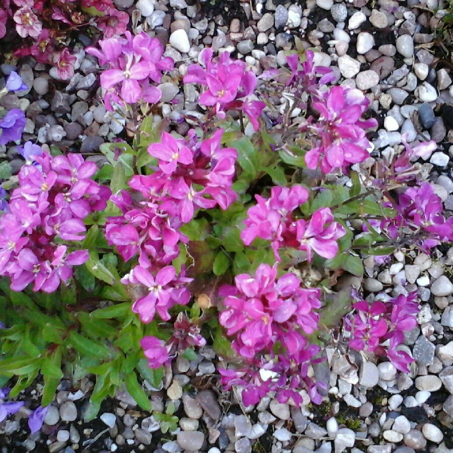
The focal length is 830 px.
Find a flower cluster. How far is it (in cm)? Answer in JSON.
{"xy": [168, 215], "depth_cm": 49.7}
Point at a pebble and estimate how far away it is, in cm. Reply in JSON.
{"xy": [209, 403], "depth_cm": 67.7}
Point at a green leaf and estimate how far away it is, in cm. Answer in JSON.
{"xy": [88, 346], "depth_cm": 56.8}
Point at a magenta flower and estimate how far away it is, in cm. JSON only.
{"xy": [339, 130], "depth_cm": 48.9}
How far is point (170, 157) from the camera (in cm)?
48.2
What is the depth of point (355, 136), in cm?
48.6
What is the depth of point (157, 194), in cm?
49.5
